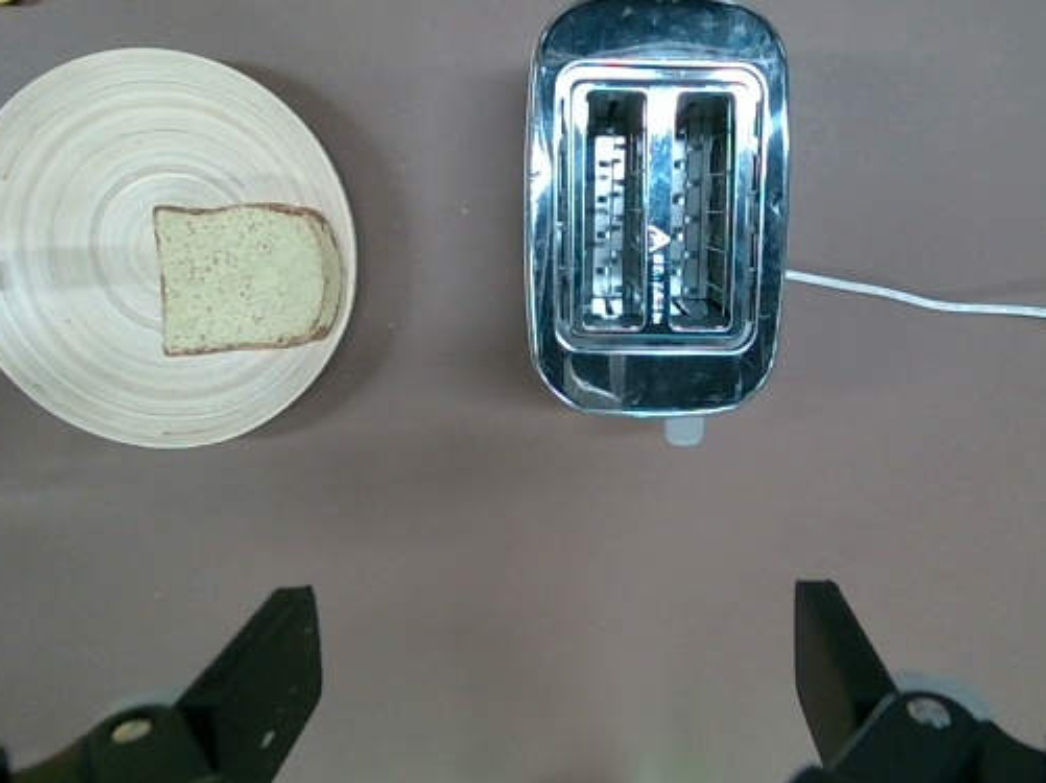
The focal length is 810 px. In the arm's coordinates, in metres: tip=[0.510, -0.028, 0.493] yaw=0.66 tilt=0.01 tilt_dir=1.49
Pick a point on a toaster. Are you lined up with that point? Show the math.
Toaster: pixel (656, 209)
Spot straight below the gripper: (582, 348)
Gap right in the image ≈ 0.045 m
Gap up in the image ≈ 0.080 m
Image right, in the arm's axes = (cos(yaw), sin(yaw)) = (cos(0.66), sin(0.66)) = (0.790, 0.613)
Image up, in the arm's axes = (-sin(yaw), cos(yaw)) = (-0.613, 0.790)
Move = gap right × image right + gap up × image up = 0.045 × (0.790, 0.613) + 0.080 × (-0.613, 0.790) = (-0.013, 0.091) m
Goal = tip + move = (0.510, -0.028) + (-0.013, 0.091) = (0.497, 0.063) m
Distance to move = √((-0.013)² + 0.091²) = 0.092 m
Lined up (within 0.02 m)? 0.092 ≥ 0.02, so no
